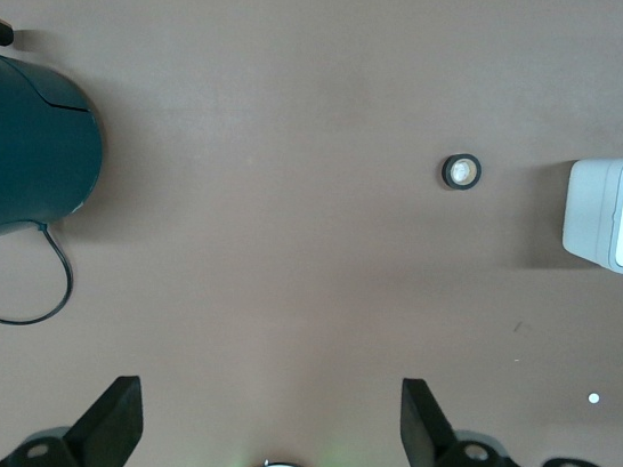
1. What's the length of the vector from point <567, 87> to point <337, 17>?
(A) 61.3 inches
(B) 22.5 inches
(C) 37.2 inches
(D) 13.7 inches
(D) 13.7 inches
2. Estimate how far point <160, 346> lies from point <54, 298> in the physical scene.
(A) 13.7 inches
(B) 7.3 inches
(B) 7.3 inches
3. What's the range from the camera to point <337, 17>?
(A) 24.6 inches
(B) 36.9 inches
(A) 24.6 inches
